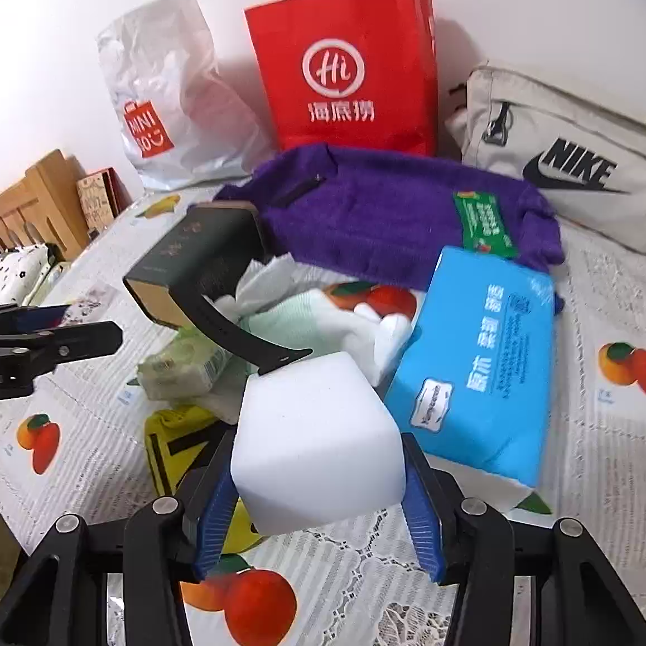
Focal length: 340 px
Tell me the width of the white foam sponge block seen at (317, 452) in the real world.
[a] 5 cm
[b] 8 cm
[a] 5 cm
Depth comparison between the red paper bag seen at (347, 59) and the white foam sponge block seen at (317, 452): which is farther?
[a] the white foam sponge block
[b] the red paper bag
[b] the red paper bag
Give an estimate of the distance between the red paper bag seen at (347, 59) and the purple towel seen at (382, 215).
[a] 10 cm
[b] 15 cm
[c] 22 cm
[c] 22 cm
